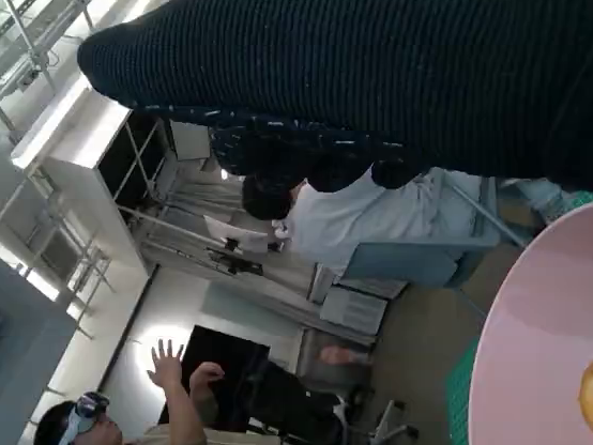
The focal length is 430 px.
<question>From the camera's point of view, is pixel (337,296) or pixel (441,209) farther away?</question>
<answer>pixel (337,296)</answer>
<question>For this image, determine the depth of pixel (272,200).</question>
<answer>5.1 ft</answer>
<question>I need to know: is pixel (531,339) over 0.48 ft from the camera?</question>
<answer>yes</answer>
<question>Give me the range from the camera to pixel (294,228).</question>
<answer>4.8 ft</answer>
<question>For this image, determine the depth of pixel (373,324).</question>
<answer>12.8 ft</answer>
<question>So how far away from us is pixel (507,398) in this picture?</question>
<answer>1.0 ft</answer>
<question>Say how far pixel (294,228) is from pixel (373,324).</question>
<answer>8.8 ft</answer>
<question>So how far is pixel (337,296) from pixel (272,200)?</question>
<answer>8.4 ft</answer>
